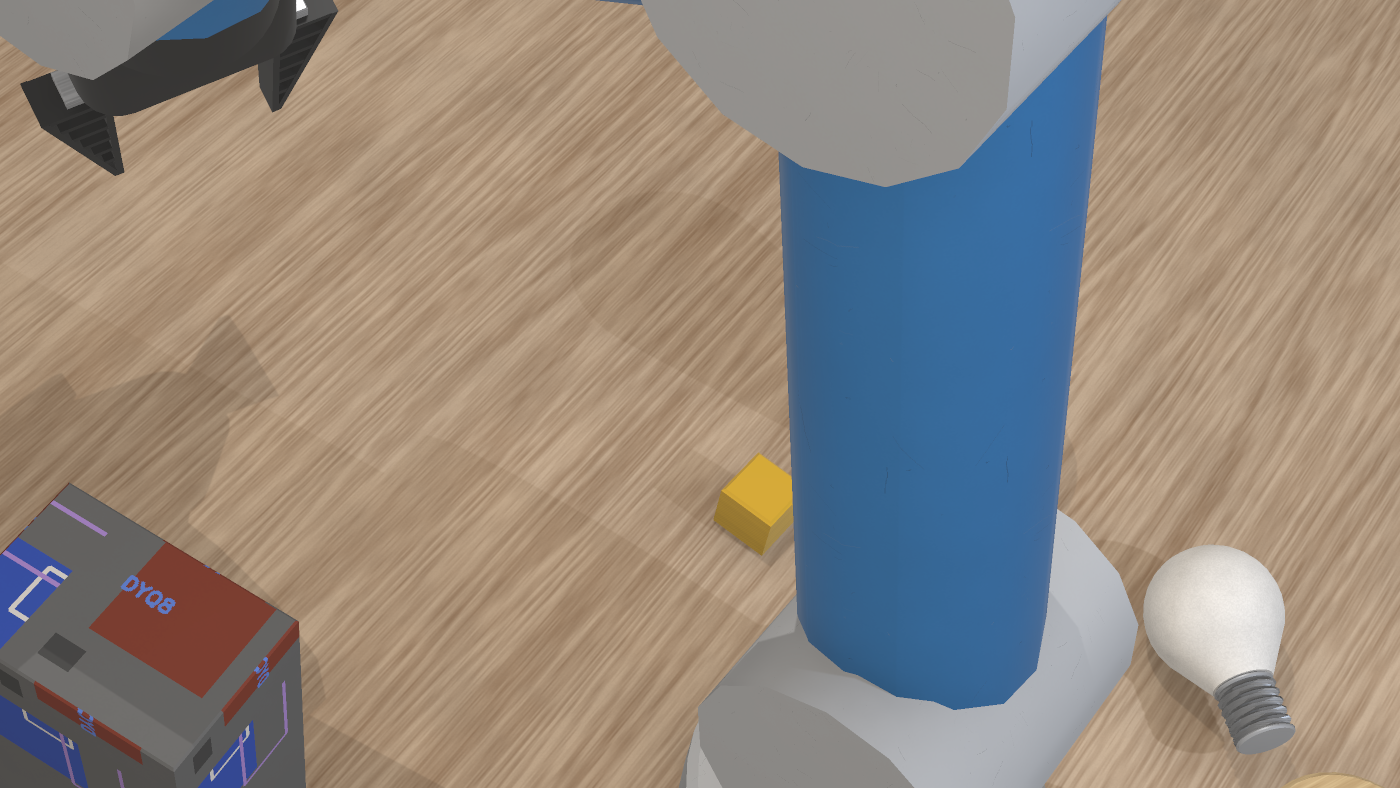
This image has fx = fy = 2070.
Operator: What's the distance from my viewpoint to the cube seen at x=757, y=504? No need to be exact. Spell it out.
Robot: eighty-eight centimetres
Operator: From the camera, how far is the bulb seen at x=1223, y=637? No need to be exact. Spell it out.
Robot: eighty-five centimetres
Operator: What's the distance from my viewpoint to the surface at x=34, y=707? No need to be exact. Spell it out.
Robot: sixty-five centimetres
Operator: If I'm looking through this camera, how far away is the surface at x=1218, y=776? No need to be exact. Spell it out.
Robot: eighty-six centimetres
